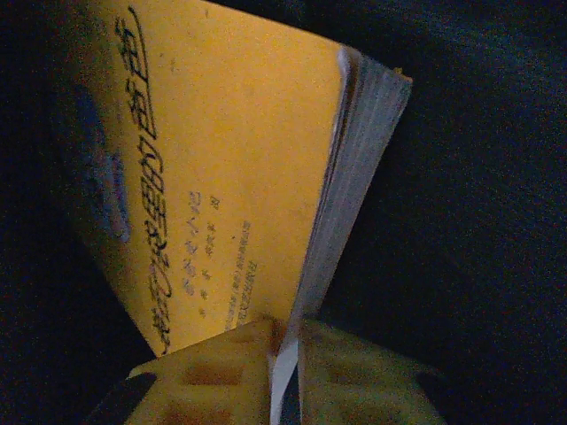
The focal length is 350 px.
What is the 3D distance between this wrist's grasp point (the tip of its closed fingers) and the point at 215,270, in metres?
0.028

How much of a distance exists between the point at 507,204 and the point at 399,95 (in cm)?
3.0

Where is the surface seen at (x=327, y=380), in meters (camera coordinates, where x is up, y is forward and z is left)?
(-0.030, 0.062, -0.008)

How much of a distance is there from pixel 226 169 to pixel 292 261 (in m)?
0.028

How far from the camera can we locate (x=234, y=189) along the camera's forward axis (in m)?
0.086

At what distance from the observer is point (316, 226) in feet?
0.243

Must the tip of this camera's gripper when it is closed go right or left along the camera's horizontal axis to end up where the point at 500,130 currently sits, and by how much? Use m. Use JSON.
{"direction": "right", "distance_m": 0.039}

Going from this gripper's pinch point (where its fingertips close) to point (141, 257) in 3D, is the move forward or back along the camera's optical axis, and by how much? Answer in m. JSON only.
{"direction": "forward", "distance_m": 0.045}

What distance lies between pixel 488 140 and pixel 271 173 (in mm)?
43

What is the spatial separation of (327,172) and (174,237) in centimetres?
6.6

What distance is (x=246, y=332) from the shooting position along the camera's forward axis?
0.268ft

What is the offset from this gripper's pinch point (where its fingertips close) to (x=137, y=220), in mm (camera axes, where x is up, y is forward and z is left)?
(31, 37, 55)

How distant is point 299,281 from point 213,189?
33 millimetres

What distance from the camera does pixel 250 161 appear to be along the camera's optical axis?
0.260ft

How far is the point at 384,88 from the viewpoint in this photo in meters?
0.067

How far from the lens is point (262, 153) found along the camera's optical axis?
7.6cm

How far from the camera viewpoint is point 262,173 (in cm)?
7.8

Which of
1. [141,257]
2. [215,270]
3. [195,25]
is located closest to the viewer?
[195,25]

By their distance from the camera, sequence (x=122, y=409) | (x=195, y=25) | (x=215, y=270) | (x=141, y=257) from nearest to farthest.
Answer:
(x=122, y=409), (x=195, y=25), (x=215, y=270), (x=141, y=257)

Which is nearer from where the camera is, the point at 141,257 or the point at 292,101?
the point at 292,101

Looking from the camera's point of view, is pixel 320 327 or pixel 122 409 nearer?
pixel 122 409

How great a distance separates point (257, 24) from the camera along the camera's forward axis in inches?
2.60

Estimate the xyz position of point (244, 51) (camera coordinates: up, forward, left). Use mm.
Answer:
(33, 70, 8)

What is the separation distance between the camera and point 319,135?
2.56 inches

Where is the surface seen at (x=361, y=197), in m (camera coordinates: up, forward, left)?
(0.004, 0.082, -0.019)

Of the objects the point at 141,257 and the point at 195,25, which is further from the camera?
the point at 141,257

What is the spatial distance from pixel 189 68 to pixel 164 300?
0.090 metres
